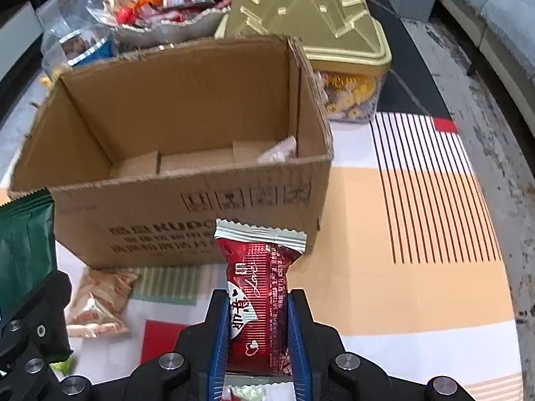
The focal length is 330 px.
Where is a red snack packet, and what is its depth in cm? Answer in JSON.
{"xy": [259, 302], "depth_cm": 10.9}
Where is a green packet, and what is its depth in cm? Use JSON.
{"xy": [23, 252], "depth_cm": 13.9}
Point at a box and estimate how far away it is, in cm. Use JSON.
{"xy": [147, 223], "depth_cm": 23.2}
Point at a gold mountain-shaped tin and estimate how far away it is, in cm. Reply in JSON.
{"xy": [306, 16], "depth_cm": 30.2}
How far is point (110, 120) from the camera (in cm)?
32.1
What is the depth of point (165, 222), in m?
0.232
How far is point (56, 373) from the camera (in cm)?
26.0
